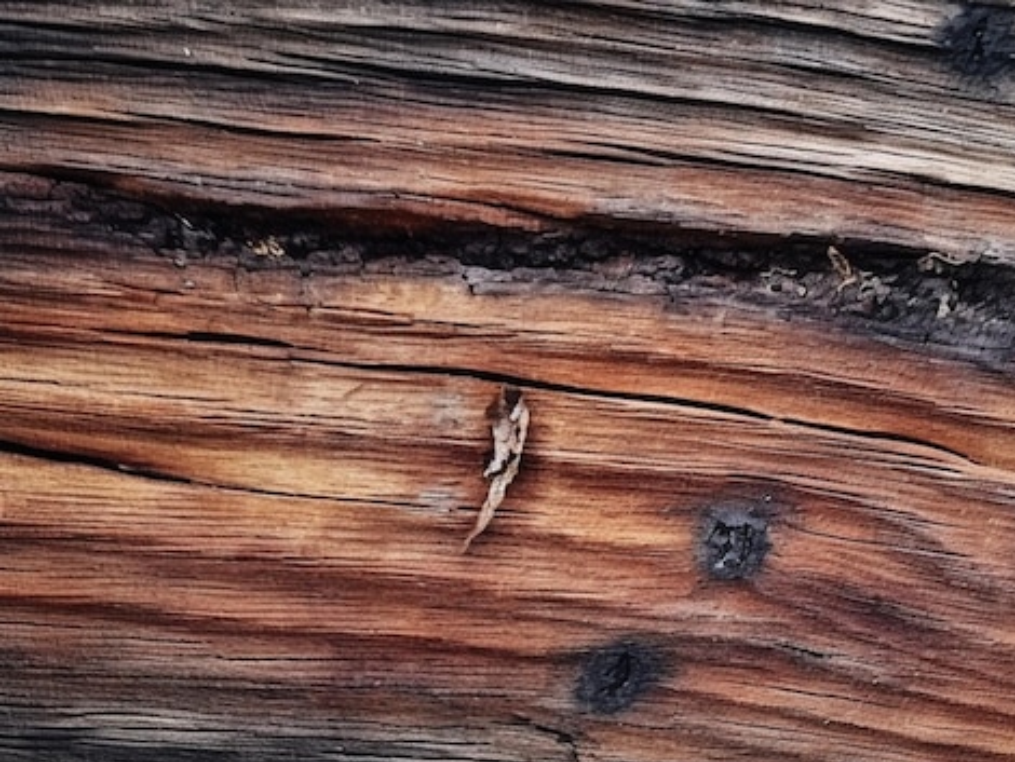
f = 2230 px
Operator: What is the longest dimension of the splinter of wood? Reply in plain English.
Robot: A ruler laid along the splinter of wood would read about 3.1 centimetres.
